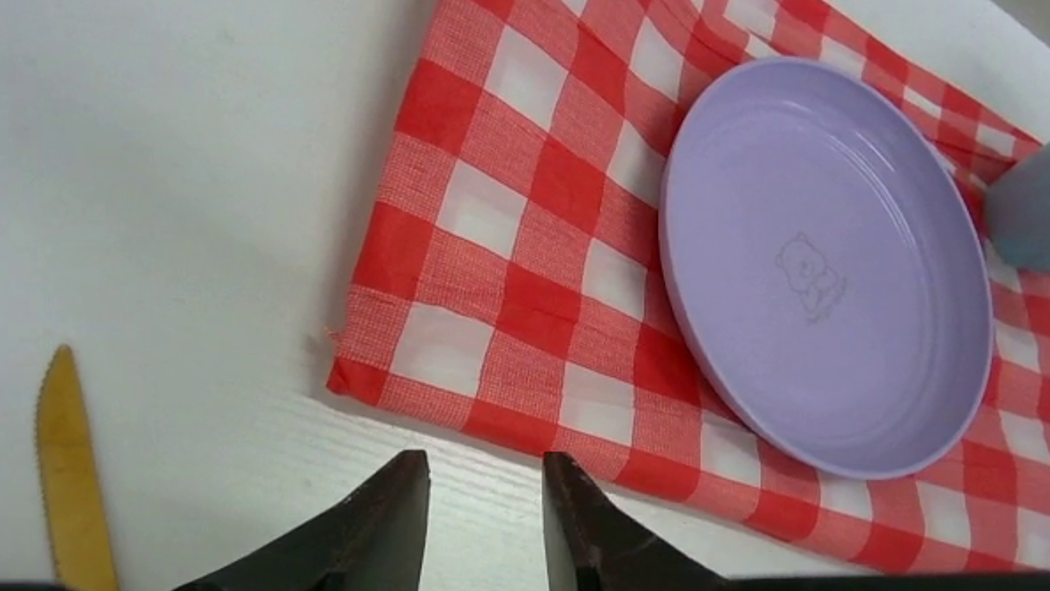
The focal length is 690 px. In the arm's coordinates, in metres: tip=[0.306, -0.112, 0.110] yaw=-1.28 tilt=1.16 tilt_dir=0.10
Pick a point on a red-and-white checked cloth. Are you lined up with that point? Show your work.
Red-and-white checked cloth: pixel (510, 323)
Spot straight below the gripper: (393, 498)
Error right in the picture ~ 0.037 m
Error up in the picture ~ 0.061 m
Picture right, in the arm's axes = (cos(yaw), sin(yaw)) = (cos(-1.28), sin(-1.28)) = (0.287, -0.958)
Picture up, in the arm's axes = (-sin(yaw), cos(yaw)) = (0.958, 0.287)
Move = error right * picture right + error up * picture up = 0.037 * (0.287, -0.958) + 0.061 * (0.958, 0.287) = (0.069, -0.018) m
Goal = tip + move = (0.306, -0.112) + (0.069, -0.018) = (0.375, -0.130) m
Distance to move = sqrt(0.069**2 + (-0.018)**2) = 0.071 m
Lined up (within 0.02 m)? 0.071 >= 0.02, so no
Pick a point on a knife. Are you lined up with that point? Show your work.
Knife: pixel (67, 470)
Spot straight below the gripper: (393, 498)
Error right in the picture ~ -0.097 m
Error up in the picture ~ 0.006 m
Picture right, in the arm's axes = (cos(yaw), sin(yaw)) = (cos(-1.28), sin(-1.28)) = (0.287, -0.958)
Picture up, in the arm's axes = (-sin(yaw), cos(yaw)) = (0.958, 0.287)
Move = error right * picture right + error up * picture up = -0.097 * (0.287, -0.958) + 0.006 * (0.958, 0.287) = (-0.022, 0.095) m
Goal = tip + move = (0.306, -0.112) + (-0.022, 0.095) = (0.284, -0.017) m
Distance to move = sqrt((-0.022)**2 + 0.095**2) = 0.098 m
Lined up (within 0.02 m)? 0.098 >= 0.02, so no
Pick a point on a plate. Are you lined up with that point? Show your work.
Plate: pixel (825, 270)
Spot straight below the gripper: (393, 498)
Error right in the picture ~ 0.207 m
Error up in the picture ~ 0.112 m
Picture right, in the arm's axes = (cos(yaw), sin(yaw)) = (cos(-1.28), sin(-1.28)) = (0.287, -0.958)
Picture up, in the arm's axes = (-sin(yaw), cos(yaw)) = (0.958, 0.287)
Move = error right * picture right + error up * picture up = 0.207 * (0.287, -0.958) + 0.112 * (0.958, 0.287) = (0.167, -0.166) m
Goal = tip + move = (0.306, -0.112) + (0.167, -0.166) = (0.473, -0.278) m
Distance to move = sqrt(0.167**2 + (-0.166)**2) = 0.235 m
Lined up (within 0.02 m)? 0.235 >= 0.02, so no
